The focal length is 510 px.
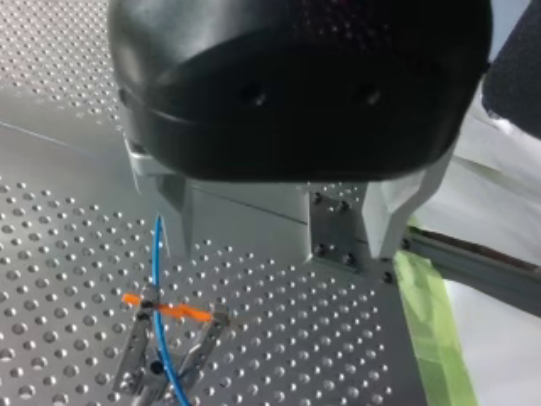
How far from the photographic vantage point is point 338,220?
1.766 ft

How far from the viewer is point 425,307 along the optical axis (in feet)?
1.61

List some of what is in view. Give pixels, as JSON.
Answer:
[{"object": "fork clip", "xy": [169, 310]}, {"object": "blue cable", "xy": [161, 349]}]

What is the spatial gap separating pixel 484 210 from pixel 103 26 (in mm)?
550

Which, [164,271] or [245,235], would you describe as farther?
[245,235]

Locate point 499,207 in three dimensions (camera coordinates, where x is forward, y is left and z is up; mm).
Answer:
(715, -309, -6)

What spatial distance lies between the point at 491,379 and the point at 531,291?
0.590ft

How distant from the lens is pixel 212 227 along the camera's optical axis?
46.4cm

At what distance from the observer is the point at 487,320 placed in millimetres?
509

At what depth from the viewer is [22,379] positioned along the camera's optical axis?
0.985 ft

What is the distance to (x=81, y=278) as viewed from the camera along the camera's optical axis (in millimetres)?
370

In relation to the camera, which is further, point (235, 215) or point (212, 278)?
point (235, 215)

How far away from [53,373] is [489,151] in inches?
29.62

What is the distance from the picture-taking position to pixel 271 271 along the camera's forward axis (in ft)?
1.48

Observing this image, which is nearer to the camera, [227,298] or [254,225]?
[227,298]

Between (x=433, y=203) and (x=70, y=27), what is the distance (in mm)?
499

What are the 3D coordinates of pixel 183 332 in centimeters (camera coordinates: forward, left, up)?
(36.9, 6.3, -9.4)

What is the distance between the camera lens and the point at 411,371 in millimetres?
425
